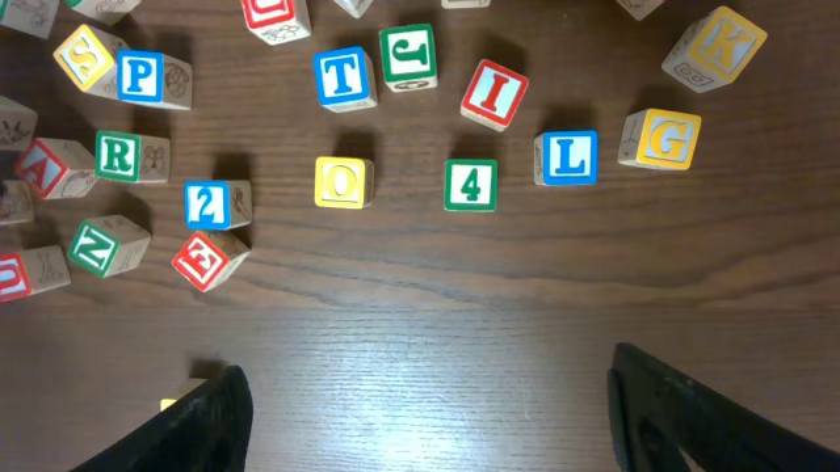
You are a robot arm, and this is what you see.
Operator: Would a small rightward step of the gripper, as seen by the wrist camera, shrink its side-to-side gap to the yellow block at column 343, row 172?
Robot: no
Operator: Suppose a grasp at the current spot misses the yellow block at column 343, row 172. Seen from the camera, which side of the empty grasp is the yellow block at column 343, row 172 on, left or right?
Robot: left
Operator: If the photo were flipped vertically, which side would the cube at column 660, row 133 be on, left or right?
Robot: right
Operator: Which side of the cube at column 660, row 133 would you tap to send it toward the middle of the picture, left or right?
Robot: right
